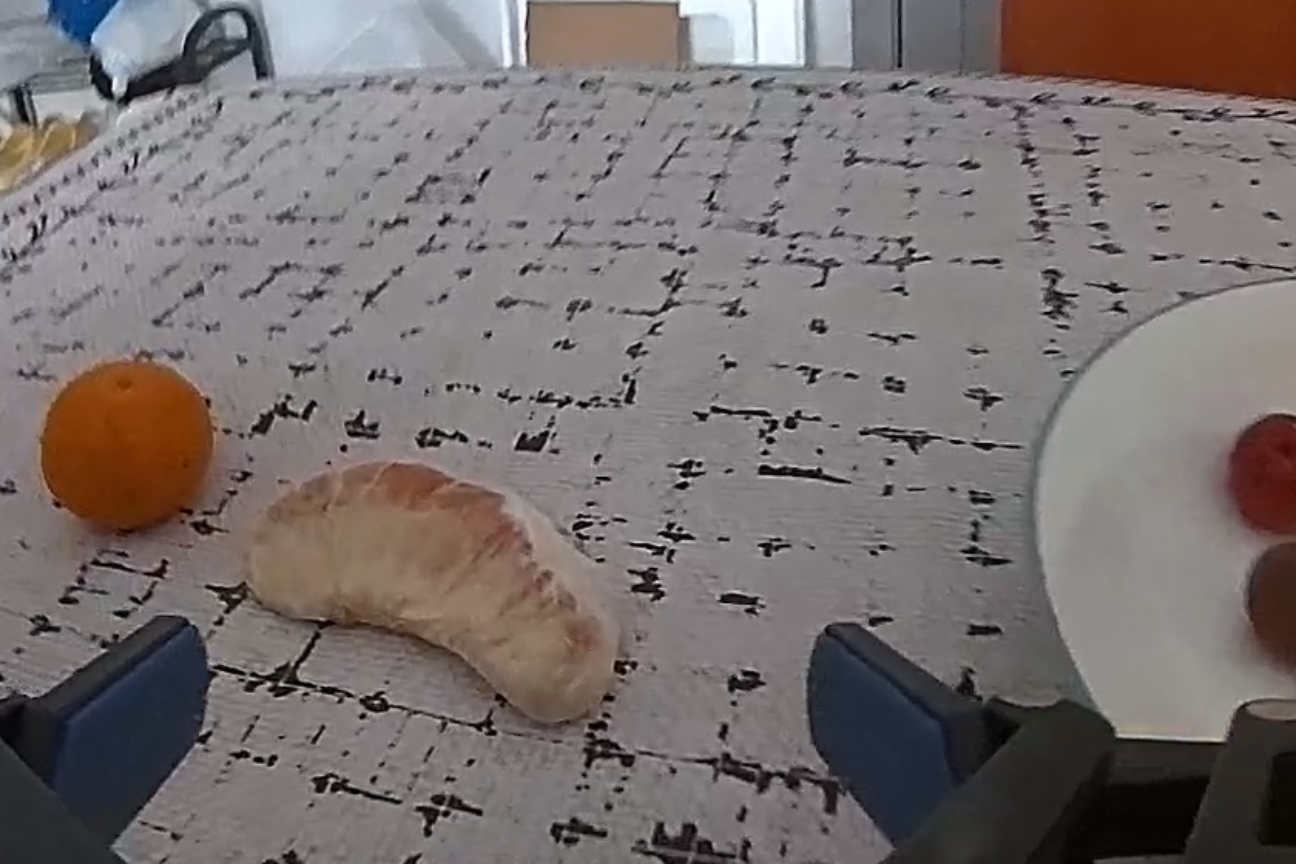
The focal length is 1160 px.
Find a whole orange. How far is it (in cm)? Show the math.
Pixel: (128, 442)
Opposite edges: (128, 358), (128, 533)
Size in the image = 533 − 358 = 175 px
Real size ≈ 4.2 cm
Distance = focal length × real size / size in the image = 1160 × 4.2 / 175 = 27.8 cm
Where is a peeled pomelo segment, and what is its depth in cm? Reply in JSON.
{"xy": [437, 563], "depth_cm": 22.4}
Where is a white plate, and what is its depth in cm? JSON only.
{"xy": [1164, 392], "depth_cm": 21.3}
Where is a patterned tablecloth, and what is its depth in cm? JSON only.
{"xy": [779, 266], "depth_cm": 33.6}
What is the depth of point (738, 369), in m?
0.289
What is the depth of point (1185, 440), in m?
0.211
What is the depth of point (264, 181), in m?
0.453
